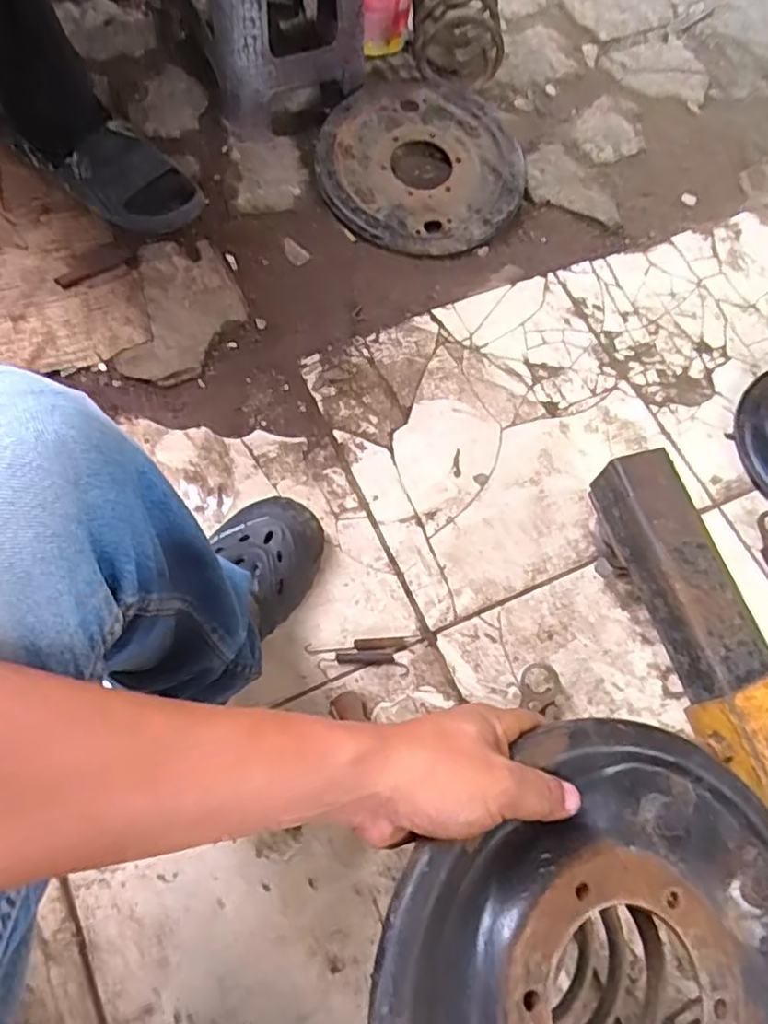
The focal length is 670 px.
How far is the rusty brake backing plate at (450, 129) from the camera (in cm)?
96.8
